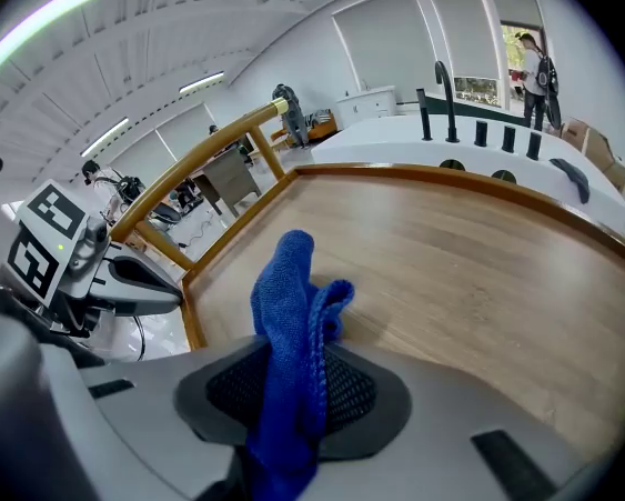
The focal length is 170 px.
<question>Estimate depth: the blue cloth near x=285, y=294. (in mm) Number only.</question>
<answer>84</answer>
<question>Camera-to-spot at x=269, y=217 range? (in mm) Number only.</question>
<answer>246</answer>
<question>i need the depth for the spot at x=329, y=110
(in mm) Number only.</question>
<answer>3042</answer>
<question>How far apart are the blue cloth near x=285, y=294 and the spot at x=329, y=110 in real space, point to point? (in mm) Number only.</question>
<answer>4253</answer>
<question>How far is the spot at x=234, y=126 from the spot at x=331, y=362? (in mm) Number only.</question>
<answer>311</answer>
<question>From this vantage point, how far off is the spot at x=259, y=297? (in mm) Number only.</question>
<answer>88</answer>
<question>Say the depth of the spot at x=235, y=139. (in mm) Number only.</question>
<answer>224</answer>
